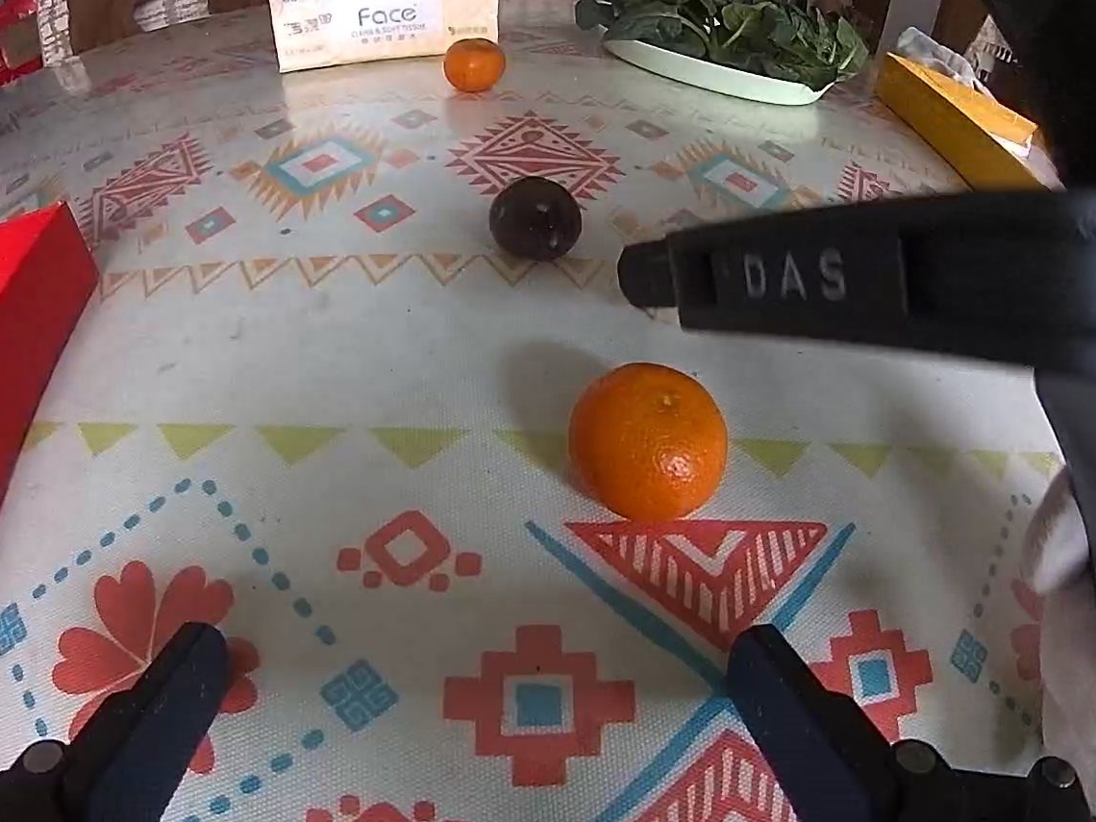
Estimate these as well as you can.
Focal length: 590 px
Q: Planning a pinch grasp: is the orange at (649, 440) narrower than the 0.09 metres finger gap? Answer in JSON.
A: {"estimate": true}
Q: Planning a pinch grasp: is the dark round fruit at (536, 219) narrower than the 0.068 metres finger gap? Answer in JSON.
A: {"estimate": true}
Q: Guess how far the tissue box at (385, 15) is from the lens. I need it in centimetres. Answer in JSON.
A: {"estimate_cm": 28}
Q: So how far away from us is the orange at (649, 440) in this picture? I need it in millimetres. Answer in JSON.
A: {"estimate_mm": 112}
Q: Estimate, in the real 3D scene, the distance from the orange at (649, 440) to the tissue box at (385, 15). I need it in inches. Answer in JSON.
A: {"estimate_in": 13}
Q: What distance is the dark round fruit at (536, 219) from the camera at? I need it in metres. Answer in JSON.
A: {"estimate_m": 0.17}
